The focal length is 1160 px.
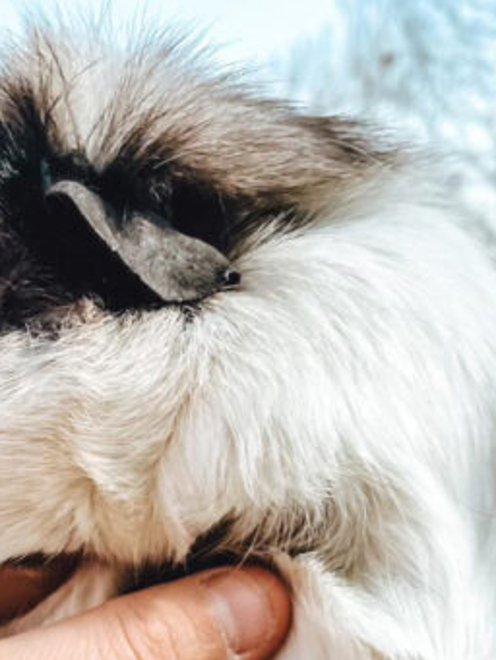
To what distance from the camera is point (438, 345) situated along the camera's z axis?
1.10 meters

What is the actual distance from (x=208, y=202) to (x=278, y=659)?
0.48 metres

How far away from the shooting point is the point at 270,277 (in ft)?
3.76

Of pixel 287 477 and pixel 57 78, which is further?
pixel 57 78

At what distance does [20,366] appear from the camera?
115 cm

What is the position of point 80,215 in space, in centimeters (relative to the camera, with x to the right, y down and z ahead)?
(-16, -11, 116)

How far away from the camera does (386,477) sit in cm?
103

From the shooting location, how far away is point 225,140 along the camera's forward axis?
1262 millimetres

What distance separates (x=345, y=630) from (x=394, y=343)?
26cm

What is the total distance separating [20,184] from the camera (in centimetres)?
127

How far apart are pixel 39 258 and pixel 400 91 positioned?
51.1ft

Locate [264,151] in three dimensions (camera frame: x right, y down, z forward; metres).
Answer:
(0.02, -0.18, 1.25)

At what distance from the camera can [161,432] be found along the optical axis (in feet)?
3.51

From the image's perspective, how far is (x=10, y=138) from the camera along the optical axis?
130 cm

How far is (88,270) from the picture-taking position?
1193 mm

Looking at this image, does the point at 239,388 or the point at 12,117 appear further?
the point at 12,117

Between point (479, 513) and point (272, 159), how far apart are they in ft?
1.38

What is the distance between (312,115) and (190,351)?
40 cm

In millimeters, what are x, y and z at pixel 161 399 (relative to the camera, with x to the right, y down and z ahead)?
(-80, 65, 1076)

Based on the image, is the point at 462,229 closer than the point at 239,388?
No

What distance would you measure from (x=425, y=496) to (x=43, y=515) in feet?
1.22
